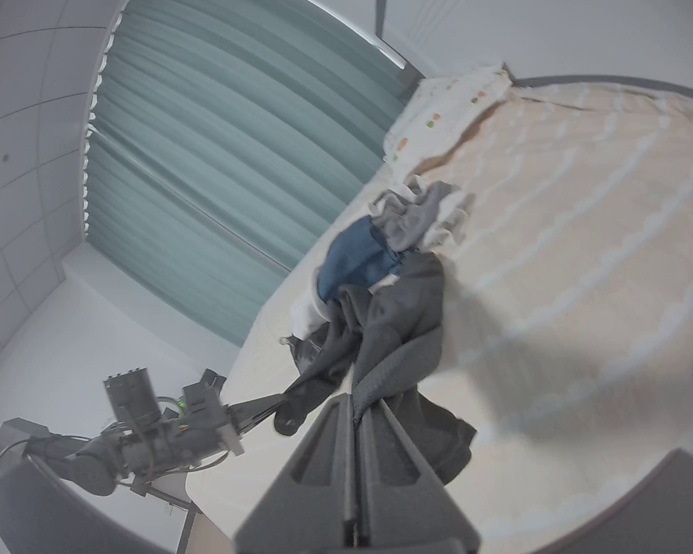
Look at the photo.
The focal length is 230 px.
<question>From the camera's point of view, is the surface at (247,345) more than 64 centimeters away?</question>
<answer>Yes</answer>
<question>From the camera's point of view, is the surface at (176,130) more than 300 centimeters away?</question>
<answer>No</answer>
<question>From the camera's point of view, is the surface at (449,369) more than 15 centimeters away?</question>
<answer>Yes</answer>
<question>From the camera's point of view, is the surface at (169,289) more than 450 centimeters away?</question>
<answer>No</answer>
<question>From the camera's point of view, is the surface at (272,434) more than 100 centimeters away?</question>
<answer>No</answer>
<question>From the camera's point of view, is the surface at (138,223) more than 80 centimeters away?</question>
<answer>Yes</answer>
